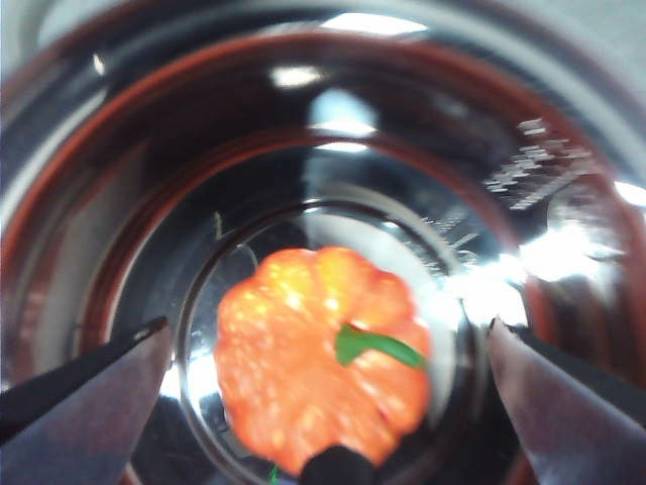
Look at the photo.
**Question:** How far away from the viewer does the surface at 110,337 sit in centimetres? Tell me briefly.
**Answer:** 17.4 cm from the camera.

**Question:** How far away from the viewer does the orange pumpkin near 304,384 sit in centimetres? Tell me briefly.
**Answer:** 10.5 cm from the camera.

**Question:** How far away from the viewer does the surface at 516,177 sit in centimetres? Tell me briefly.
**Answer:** 17.0 cm from the camera.

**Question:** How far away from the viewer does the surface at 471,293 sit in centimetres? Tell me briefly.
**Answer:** 18.7 cm from the camera.

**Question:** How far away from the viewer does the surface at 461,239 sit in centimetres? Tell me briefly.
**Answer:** 19.1 cm from the camera.

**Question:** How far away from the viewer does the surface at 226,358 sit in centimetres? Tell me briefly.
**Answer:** 14.8 cm from the camera.

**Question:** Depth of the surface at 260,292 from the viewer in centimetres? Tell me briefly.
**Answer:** 15.2 cm or so.

